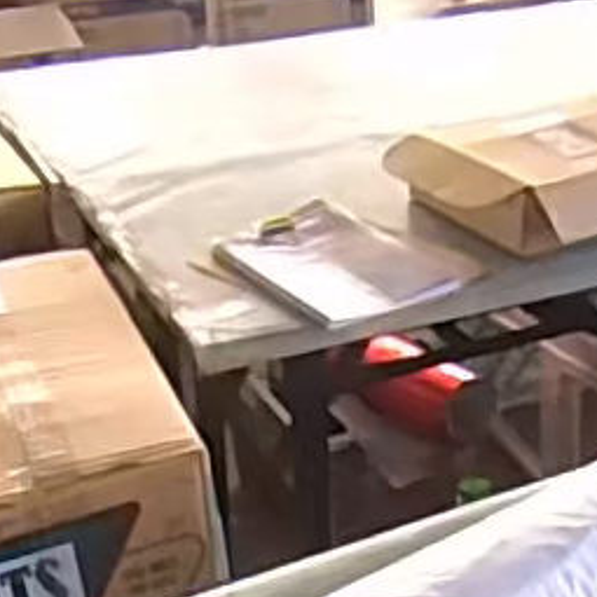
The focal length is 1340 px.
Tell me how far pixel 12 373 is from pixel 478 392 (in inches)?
37.15

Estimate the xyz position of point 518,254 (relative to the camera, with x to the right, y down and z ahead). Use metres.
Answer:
(0.229, -0.046, 1.389)

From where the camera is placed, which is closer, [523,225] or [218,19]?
[523,225]

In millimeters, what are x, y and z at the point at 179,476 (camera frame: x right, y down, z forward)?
(-97, 145, 1097)

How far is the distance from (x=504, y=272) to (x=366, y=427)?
0.57m

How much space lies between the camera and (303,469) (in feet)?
4.64

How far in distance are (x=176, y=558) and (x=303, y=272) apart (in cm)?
33.3

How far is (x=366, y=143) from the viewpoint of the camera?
1.74 metres

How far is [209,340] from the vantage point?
1250mm

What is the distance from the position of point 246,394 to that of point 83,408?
53.3 cm

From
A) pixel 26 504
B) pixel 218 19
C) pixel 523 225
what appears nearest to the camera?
pixel 26 504

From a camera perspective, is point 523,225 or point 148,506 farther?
point 523,225

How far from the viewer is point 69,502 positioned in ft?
3.48

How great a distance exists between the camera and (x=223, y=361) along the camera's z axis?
1.26m

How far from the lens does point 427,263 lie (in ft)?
4.72

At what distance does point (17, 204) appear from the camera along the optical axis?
1.64m

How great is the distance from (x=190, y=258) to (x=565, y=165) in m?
0.41

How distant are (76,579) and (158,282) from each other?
14.89 inches

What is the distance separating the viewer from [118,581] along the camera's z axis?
1106 millimetres

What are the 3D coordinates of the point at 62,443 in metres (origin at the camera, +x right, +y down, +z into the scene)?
(-0.191, 0.118, 1.095)

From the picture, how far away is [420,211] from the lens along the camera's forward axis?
4.907ft

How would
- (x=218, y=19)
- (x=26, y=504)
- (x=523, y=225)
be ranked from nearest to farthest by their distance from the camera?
(x=26, y=504) < (x=523, y=225) < (x=218, y=19)
